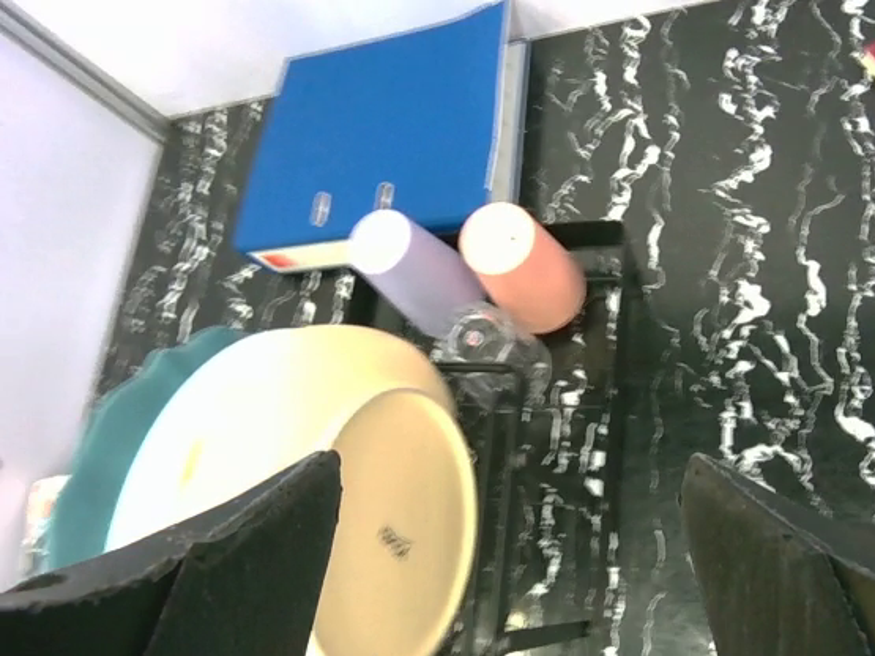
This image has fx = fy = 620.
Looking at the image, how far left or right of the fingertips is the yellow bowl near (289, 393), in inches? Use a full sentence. The side offset from the fingertips to the yellow bowl near (289, 393) works out to 3.4 in to the left.
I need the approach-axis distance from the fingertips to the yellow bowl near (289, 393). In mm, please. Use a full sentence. The axial distance from the jaws to the yellow bowl near (289, 393) is 74 mm.
